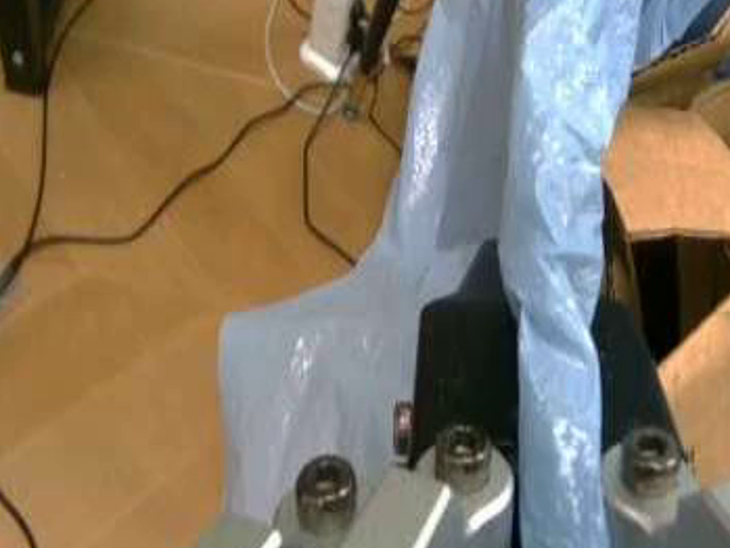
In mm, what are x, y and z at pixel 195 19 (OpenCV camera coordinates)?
(-320, -371, 1387)

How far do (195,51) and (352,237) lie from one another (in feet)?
1.384

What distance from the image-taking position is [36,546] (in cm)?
89.1

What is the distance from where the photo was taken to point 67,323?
3.398ft

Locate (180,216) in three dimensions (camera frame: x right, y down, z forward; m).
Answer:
(-0.291, -0.070, 1.162)

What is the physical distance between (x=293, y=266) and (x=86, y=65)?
0.468 m

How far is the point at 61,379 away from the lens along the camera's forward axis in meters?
0.996

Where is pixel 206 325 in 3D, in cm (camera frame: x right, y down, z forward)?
(-23.3, 5.9, 107.4)

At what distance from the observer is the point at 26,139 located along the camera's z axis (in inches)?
46.18

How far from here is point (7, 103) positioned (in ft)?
3.932

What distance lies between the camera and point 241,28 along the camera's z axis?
55.21 inches

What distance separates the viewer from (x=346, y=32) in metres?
1.326

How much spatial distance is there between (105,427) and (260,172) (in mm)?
427

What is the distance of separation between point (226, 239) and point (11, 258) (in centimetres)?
30.2

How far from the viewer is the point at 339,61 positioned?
135.9 centimetres

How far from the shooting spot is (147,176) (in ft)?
3.889
